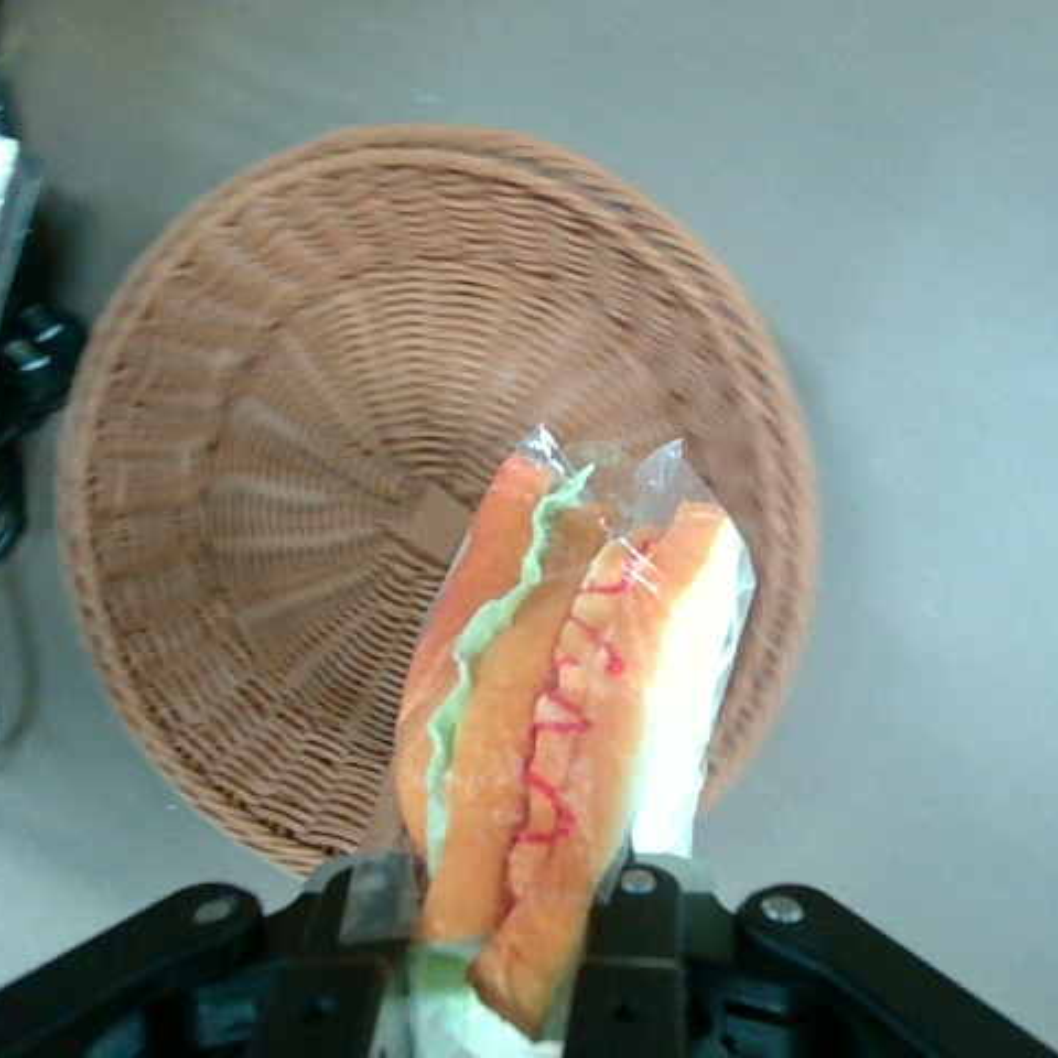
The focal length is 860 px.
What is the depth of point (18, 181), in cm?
29.9
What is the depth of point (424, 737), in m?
0.14
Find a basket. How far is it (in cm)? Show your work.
Pixel: (258, 463)
Endpoints: (67, 559), (793, 401)
Apparent size = √((793 - 67)² + (559 - 401)²) = 743 px
Actual size ≈ 28.6 cm
Distance = focal length · actual size / apparent size = 860 · 28.6 / 743 = 33.1 cm
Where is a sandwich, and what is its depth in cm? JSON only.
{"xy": [565, 708], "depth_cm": 13.6}
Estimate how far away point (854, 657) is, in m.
0.35
